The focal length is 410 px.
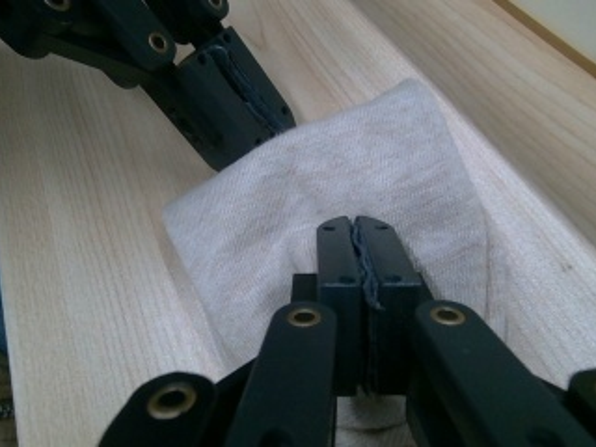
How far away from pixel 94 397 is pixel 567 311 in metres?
0.134

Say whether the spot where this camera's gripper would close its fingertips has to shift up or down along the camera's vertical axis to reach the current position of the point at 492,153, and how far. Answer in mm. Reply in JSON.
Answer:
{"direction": "up", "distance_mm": 29}

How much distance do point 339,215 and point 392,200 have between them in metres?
0.012

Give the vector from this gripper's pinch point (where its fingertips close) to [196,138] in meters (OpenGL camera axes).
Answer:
(-0.043, 0.030, -0.003)

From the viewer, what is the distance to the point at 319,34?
168 mm

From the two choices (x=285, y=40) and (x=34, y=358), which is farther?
(x=285, y=40)

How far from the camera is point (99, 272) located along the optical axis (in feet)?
0.454

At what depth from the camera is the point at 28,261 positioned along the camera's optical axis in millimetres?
147

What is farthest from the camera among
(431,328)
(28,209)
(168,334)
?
(28,209)

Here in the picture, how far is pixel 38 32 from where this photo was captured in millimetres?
92

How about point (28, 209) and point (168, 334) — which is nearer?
point (168, 334)

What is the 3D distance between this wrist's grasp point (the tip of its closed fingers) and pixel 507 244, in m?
0.046

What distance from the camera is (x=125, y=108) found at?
0.563ft

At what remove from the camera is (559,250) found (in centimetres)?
11.0

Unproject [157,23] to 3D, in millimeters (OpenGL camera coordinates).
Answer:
(-34, 49, -99)

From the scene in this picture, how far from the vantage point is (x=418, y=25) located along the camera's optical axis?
0.159 meters

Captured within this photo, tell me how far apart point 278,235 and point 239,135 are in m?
0.031

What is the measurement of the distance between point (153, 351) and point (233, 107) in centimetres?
7.5

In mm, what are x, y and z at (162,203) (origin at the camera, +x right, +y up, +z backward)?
(-48, 7, -146)

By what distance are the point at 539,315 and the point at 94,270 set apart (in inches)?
5.41

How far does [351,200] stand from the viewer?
0.306ft

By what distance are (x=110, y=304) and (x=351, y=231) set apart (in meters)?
0.088

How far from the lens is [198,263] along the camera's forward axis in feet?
0.319

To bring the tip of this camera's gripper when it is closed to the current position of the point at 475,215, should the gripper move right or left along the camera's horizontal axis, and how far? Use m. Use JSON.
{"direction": "right", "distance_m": 0.027}

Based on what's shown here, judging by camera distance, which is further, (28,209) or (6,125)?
(6,125)

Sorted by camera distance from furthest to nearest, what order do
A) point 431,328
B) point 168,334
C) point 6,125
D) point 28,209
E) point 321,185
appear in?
point 6,125 → point 28,209 → point 168,334 → point 321,185 → point 431,328

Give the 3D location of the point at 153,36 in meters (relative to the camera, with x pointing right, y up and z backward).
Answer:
(-0.035, 0.045, -0.099)
